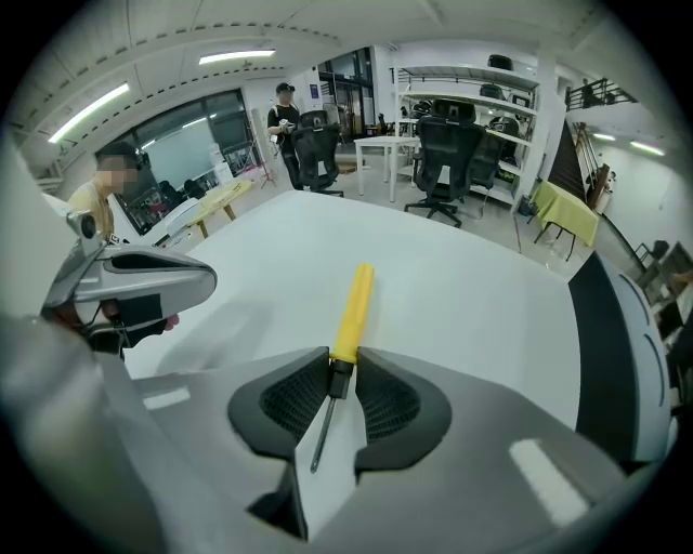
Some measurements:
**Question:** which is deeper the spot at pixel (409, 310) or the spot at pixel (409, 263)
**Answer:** Between the spot at pixel (409, 310) and the spot at pixel (409, 263), the one lying at greater depth is the spot at pixel (409, 263).

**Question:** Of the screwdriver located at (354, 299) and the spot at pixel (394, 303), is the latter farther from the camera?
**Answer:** Yes

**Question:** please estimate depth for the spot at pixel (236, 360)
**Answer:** From where the picture was taken, the spot at pixel (236, 360) is about 13.8 centimetres away.

